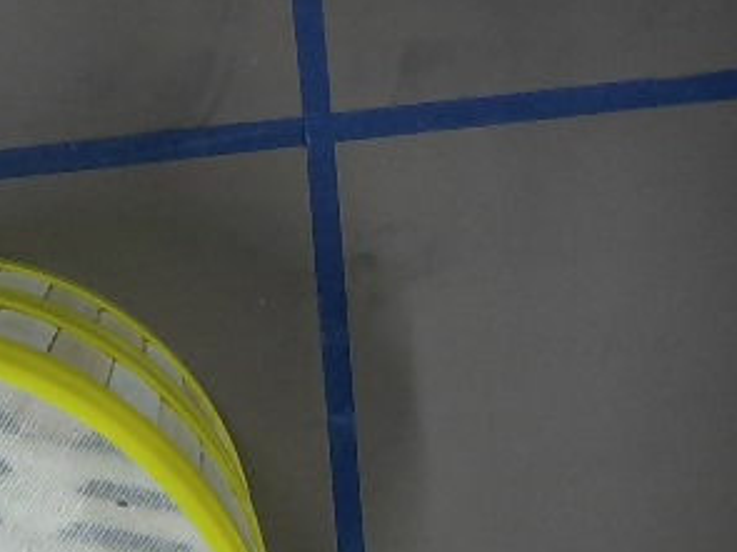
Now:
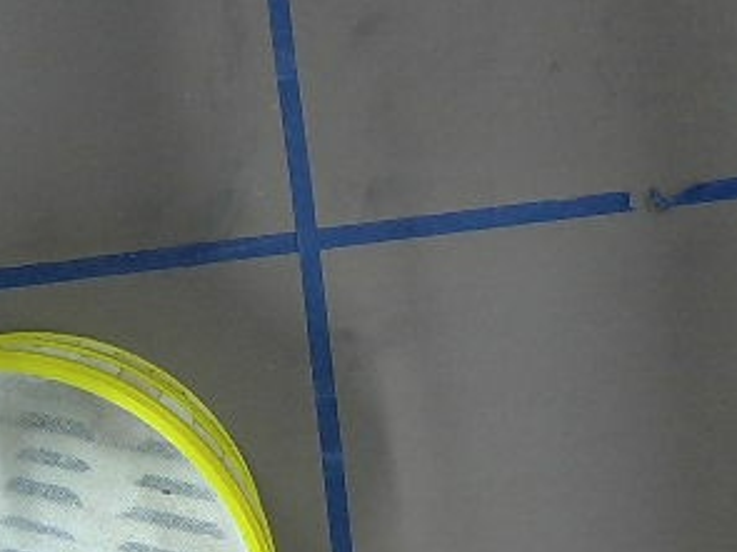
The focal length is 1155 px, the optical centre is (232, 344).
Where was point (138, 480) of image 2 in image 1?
[82, 488]
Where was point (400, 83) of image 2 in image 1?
out of view
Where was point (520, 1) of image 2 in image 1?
out of view
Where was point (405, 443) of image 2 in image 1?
[439, 402]
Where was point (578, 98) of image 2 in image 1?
out of view
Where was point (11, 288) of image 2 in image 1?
out of view
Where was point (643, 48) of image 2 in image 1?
out of view
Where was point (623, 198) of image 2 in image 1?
out of view
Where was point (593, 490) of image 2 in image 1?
[677, 464]
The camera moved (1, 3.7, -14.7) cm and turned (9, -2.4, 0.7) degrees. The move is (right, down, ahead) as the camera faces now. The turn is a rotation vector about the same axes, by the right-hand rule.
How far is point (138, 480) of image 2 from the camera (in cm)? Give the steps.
In image 1: (82, 488)
Lens distortion: small
Corrected for the turn = (82, 488) rotated by (-9, 2.4, -0.7) degrees = (130, 678)
Disparity in y = 678 − 480 = 198 px
Pixels from centre = 678 − 344 = 334 px
Depth = (focal length × move down − pixels from centre × move ahead) ÷ disparity = (1155 × 3.7 − 334 × (-14.7)) ÷ 198 = (4273.5 − (-4909.8)) ÷ 198 = 9183.3 ÷ 198 = 46.4 cm
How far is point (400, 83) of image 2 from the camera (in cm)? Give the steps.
In image 1: out of view, so can't triangulate
Estimated depth ≈ 54.2 cm
